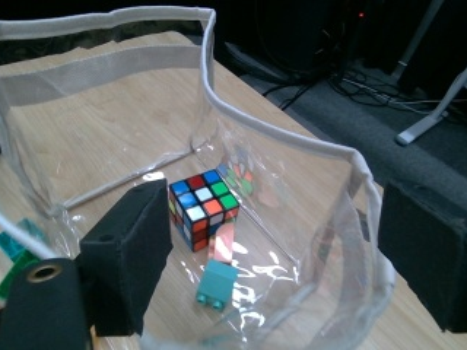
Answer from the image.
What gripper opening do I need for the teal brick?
3.2 cm

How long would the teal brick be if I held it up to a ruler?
4.6 cm

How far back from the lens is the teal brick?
30.1 cm

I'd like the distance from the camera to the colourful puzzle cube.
32.1 cm

